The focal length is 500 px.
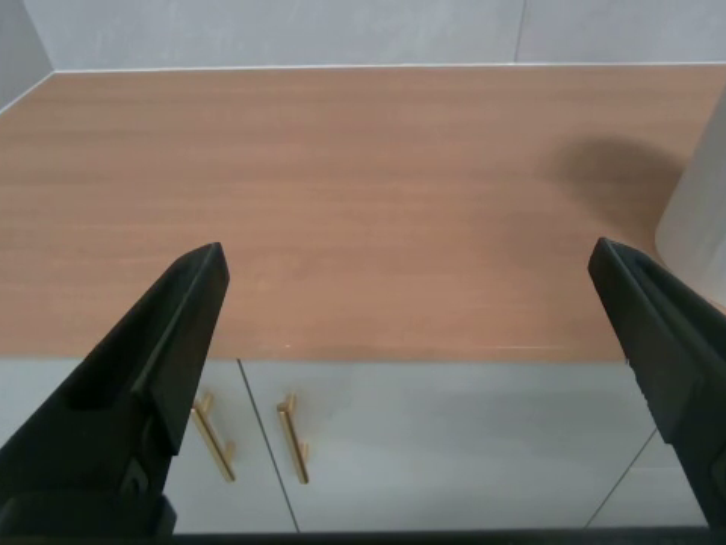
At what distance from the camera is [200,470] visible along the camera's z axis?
0.560m

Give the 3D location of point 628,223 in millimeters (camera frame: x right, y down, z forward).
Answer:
(278, -52, 509)

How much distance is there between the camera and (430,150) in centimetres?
63.1

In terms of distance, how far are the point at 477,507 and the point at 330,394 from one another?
342mm

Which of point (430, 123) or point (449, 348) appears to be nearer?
point (449, 348)

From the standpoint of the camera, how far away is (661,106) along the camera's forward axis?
704 millimetres

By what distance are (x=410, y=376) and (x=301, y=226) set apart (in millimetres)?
211

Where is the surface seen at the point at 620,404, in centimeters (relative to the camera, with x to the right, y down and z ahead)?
(23.0, 11.8, 43.1)

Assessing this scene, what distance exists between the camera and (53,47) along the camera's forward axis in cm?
85.7

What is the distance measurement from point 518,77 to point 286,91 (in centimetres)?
37.2

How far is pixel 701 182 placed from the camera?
37.3 centimetres

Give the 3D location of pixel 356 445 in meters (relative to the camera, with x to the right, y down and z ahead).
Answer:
(-0.007, 0.178, 0.506)

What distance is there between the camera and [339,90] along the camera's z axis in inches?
30.58

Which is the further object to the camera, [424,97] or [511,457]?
[424,97]

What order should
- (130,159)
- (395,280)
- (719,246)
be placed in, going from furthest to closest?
(130,159) → (395,280) → (719,246)

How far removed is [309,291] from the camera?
0.460 m

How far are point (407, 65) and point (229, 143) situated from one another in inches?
13.95

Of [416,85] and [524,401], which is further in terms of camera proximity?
[416,85]

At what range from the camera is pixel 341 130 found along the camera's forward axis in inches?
26.83

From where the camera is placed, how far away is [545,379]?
0.403 m

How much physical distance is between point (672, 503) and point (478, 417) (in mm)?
372

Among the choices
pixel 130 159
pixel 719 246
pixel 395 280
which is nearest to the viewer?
pixel 719 246

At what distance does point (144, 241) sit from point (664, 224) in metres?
0.508
